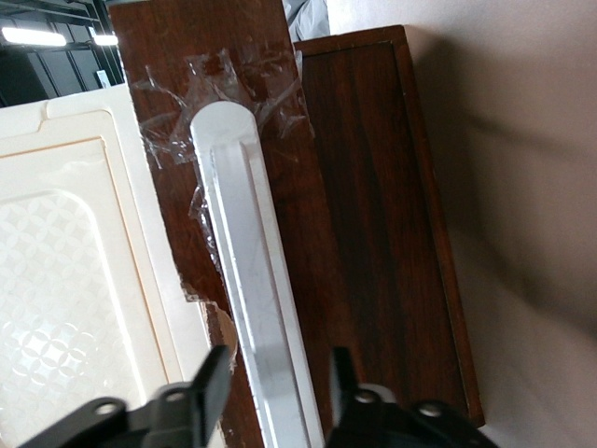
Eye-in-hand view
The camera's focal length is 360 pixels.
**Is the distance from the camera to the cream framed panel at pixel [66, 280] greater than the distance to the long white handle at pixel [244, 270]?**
yes

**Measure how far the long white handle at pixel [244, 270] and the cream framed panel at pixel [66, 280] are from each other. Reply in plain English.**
The distance of the long white handle at pixel [244, 270] from the cream framed panel at pixel [66, 280] is about 20.9 cm.

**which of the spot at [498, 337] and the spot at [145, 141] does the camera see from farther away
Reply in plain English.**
Comparing the spot at [145, 141] and the spot at [498, 337], the more distant object is the spot at [498, 337].

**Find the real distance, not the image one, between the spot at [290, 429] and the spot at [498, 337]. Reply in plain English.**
The distance separating the spot at [290, 429] and the spot at [498, 337] is roughly 18.9 cm.

